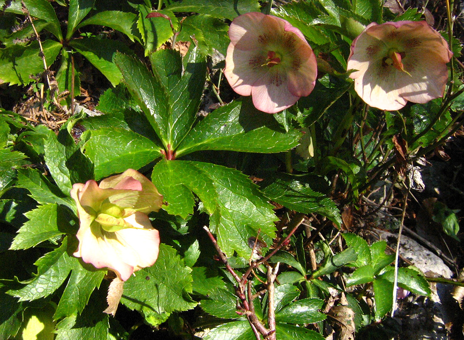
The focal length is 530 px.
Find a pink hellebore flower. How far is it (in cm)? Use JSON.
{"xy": [117, 222], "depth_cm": 32.7}
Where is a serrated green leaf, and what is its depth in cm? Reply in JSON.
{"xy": [238, 132], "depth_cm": 39.1}
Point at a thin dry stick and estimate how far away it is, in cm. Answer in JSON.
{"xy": [398, 253], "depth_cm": 44.8}
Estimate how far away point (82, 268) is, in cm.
34.9
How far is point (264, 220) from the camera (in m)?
0.383
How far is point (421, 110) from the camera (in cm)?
40.6
